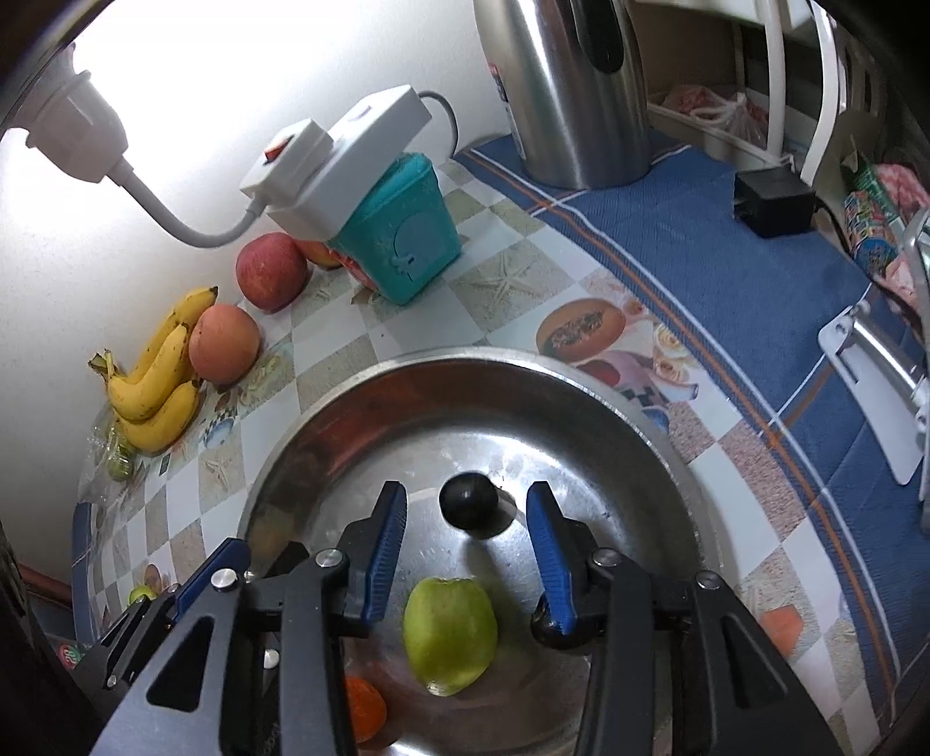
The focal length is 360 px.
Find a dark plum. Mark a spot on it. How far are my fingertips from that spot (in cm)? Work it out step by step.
Where the fingertips would meet: pixel (466, 498), depth ≈ 12.9 cm
Dark plum: pixel (468, 500), depth ≈ 14.1 cm
Ahead = object depth − fingertip depth = 14.1 − 12.9 = 1.2 cm
Right of the fingertips ≈ 0.1 cm
Down from the fingertips ≈ 0.5 cm
Distance = √(ahead² + right² + down²) = √(1.2² + 0.1² + 0.5²) = 1.3 cm
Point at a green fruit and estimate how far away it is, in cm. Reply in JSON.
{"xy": [451, 634], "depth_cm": 11.0}
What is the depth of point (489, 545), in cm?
15.6
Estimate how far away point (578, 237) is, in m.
0.222
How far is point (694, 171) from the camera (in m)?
0.221
